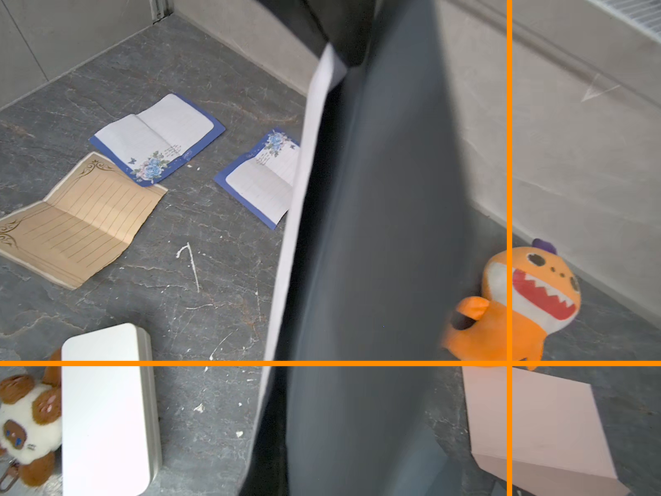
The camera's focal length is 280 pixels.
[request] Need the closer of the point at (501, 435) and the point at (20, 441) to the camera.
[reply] The point at (20, 441).
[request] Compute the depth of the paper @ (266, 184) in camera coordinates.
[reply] 16.9 inches.
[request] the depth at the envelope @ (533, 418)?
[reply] 17.1 inches.
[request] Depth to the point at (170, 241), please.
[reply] 14.0 inches.
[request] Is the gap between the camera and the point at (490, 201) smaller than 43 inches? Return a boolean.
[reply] True
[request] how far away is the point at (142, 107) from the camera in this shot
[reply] 16.6 inches.
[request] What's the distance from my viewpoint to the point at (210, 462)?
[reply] 11.1 inches.
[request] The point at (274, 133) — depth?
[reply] 19.3 inches.
